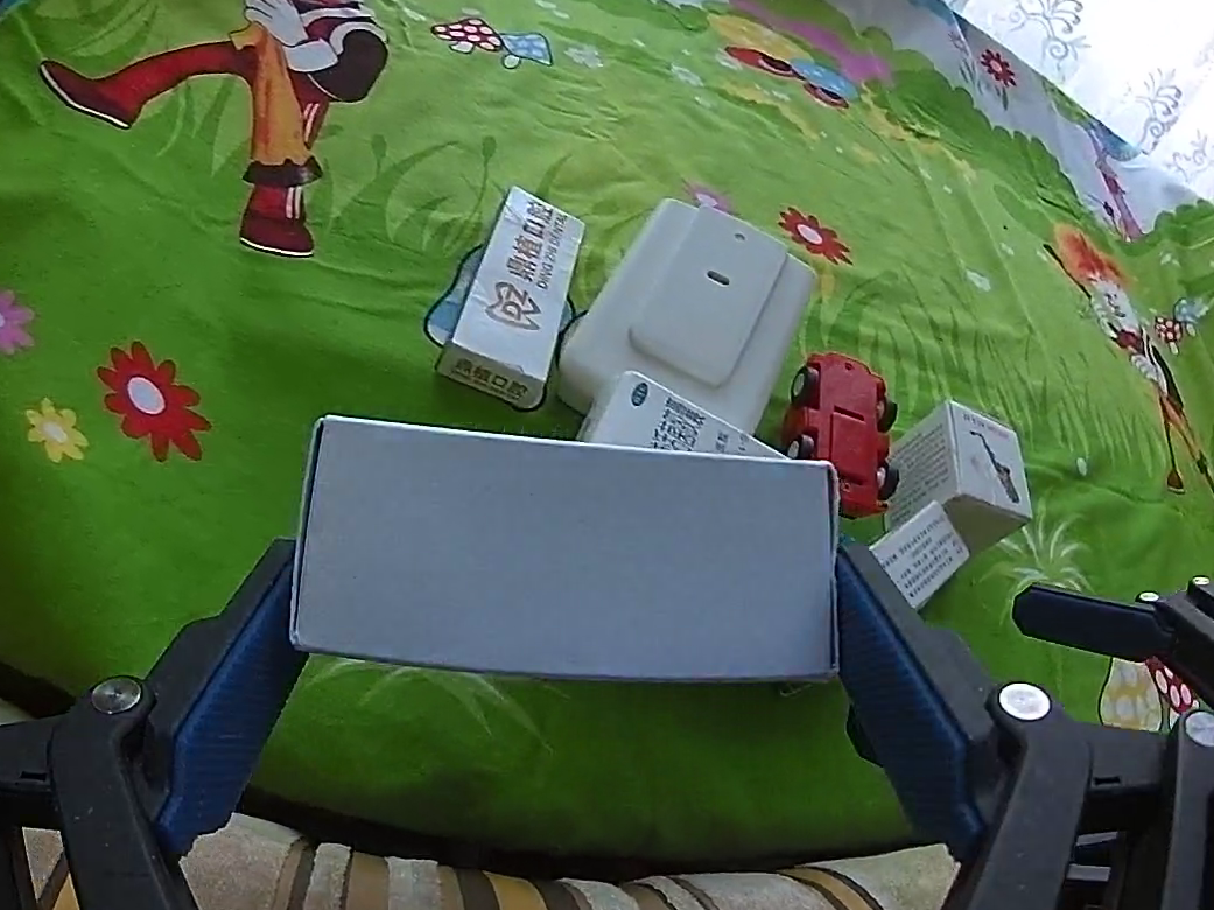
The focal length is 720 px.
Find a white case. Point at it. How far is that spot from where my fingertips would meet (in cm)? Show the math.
Where the fingertips would meet: pixel (565, 539), depth ≈ 13.1 cm
White case: pixel (706, 300), depth ≈ 22.3 cm
Forward = object depth - fingertip depth = 22.3 - 13.1 = 9.2 cm
Right of the fingertips ≈ 4.4 cm
Down from the fingertips ≈ -5.1 cm
Distance = √(forward² + right² + down²) = √(9.2² + 4.4² + (-5.1)²) = 11.4 cm
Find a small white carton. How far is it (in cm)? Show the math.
Pixel: (498, 348)
Edge pixels: (474, 278), (561, 314)
Span in pixels = √((561 - 474)² + (314 - 278)²) = 94 px
Real span ≈ 2.9 cm
Distance from the camera = focal length · real span / span in pixels = 720 · 2.9 / 94 = 22.2 cm
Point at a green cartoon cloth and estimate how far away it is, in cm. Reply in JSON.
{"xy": [219, 163], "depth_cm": 22.9}
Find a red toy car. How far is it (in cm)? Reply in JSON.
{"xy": [842, 417], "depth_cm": 22.1}
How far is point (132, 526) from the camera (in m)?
0.15
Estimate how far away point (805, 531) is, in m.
0.11
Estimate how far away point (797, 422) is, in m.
0.23
